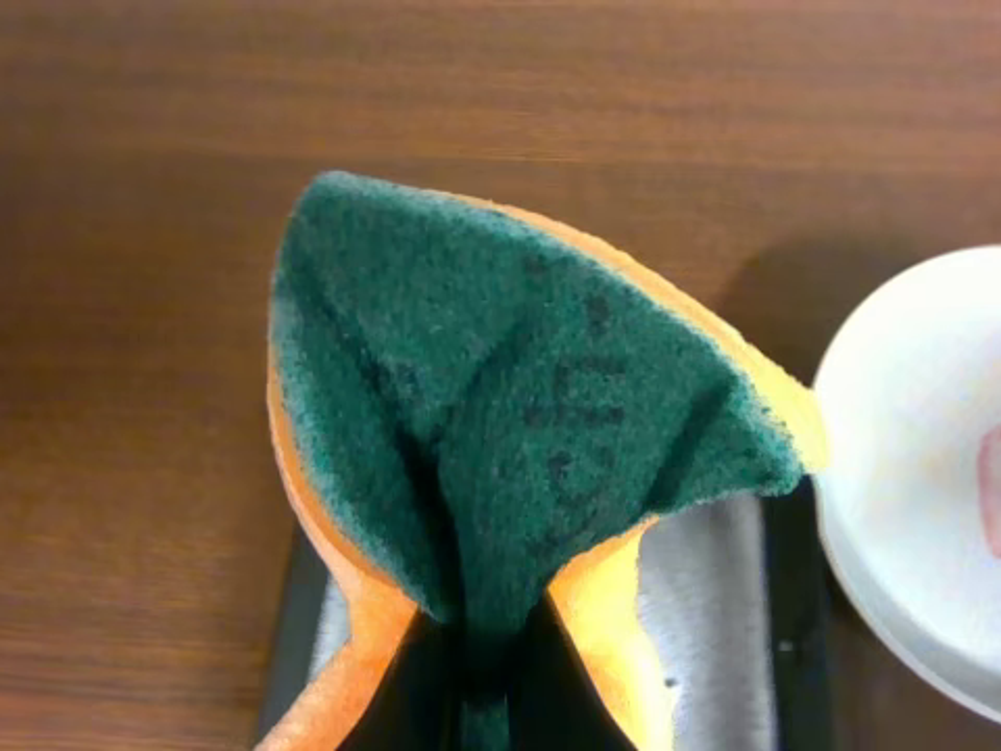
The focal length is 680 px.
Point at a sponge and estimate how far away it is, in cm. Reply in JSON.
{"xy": [522, 403], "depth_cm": 8.7}
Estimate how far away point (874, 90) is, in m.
0.393
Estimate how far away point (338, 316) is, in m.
0.090
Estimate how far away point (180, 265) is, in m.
0.332
